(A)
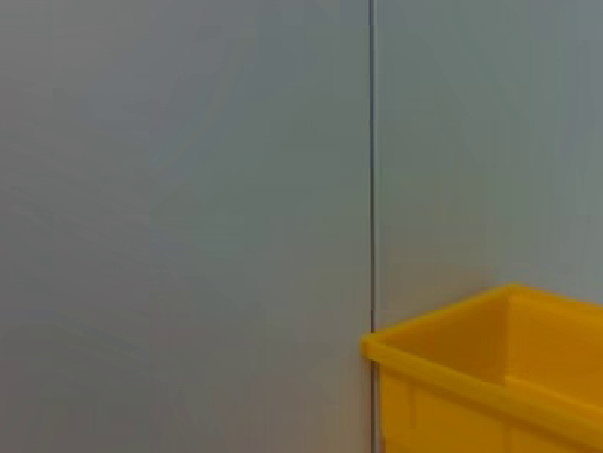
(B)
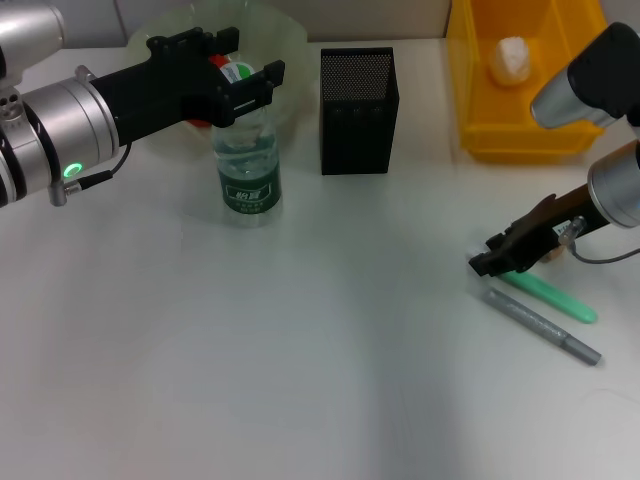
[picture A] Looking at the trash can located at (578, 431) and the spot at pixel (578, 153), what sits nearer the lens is the trash can located at (578, 431).
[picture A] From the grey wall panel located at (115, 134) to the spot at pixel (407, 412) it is 9 inches.
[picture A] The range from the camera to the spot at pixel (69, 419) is 15 inches.
